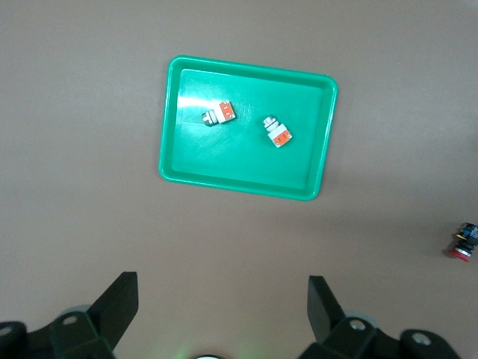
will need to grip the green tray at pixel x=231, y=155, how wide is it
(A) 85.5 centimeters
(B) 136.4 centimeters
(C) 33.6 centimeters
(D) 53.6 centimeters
(C) 33.6 centimeters
